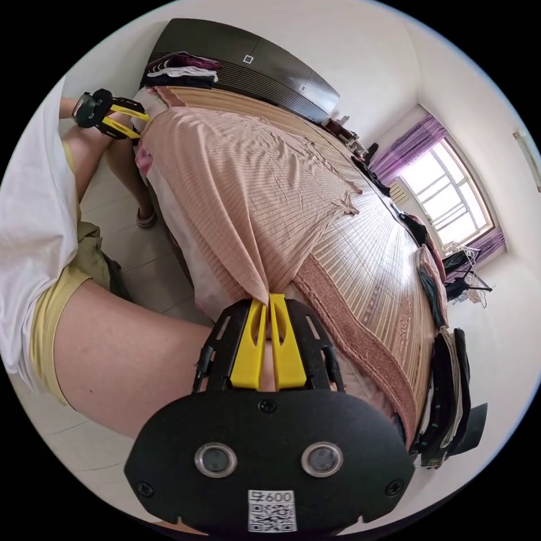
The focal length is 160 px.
depth to the surface at (372, 292) (centimeters): 28.3
the surface at (382, 156) camera range (centimeters): 257.3
range to the surface at (129, 280) (centimeters): 55.1
